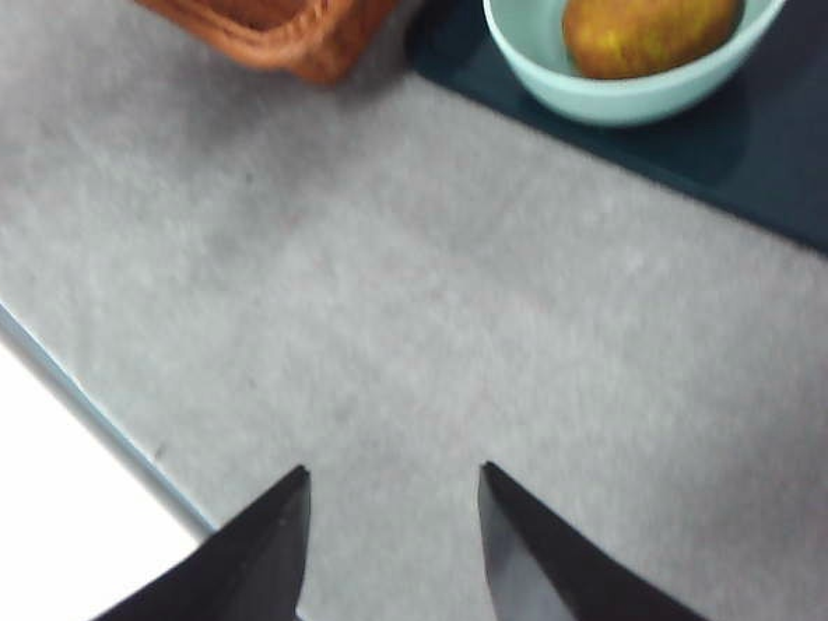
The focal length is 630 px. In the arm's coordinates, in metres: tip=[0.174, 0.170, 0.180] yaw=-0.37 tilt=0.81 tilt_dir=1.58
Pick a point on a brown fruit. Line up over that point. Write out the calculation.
Brown fruit: pixel (649, 31)
Where the gripper would land: (528, 536)
Gap right in the image ≈ 0.071 m
Gap up in the image ≈ 0.197 m
Image right, in the arm's axes = (cos(yaw), sin(yaw)) = (cos(-0.37), sin(-0.37)) = (0.932, -0.362)
Image up, in the arm's axes = (-sin(yaw), cos(yaw)) = (0.362, 0.932)
Move = gap right × image right + gap up × image up = 0.071 × (0.932, -0.362) + 0.197 × (0.362, 0.932) = (0.137, 0.158) m
Goal = tip + move = (0.174, 0.170) + (0.137, 0.158) = (0.311, 0.328) m
Distance to move = √(0.137² + 0.158²) = 0.209 m
Lined up before moving (within 0.02 m)? 0.209 ≥ 0.02, so no
